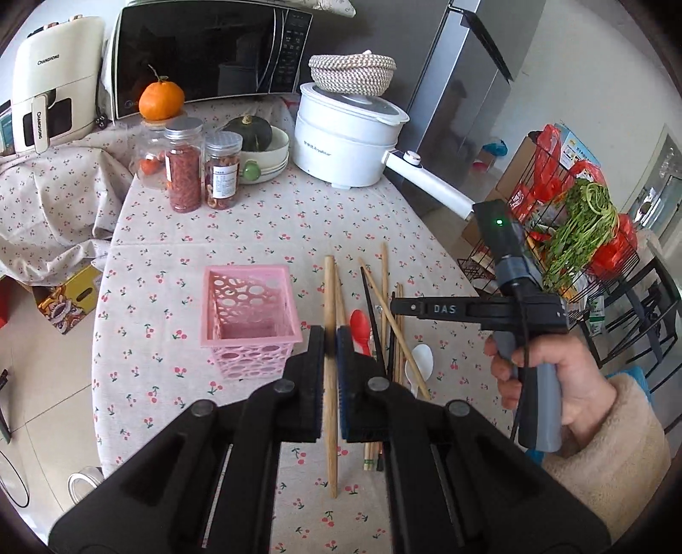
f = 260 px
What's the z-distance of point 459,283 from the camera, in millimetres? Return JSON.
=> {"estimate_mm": 433}
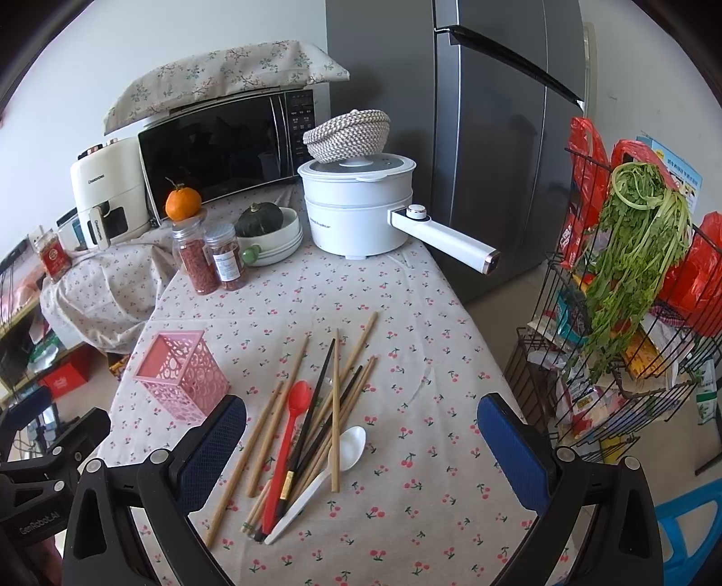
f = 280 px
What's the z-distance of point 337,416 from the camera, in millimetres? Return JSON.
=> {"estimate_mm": 291}
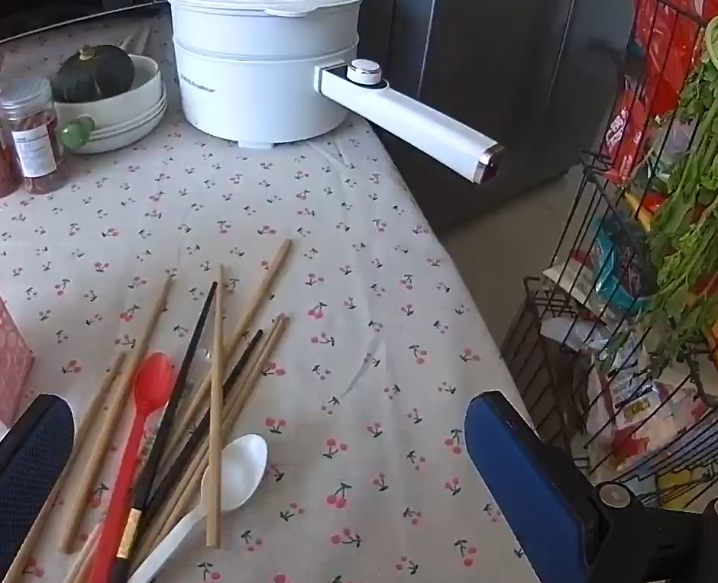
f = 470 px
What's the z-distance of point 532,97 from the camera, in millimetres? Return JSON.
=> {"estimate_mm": 811}
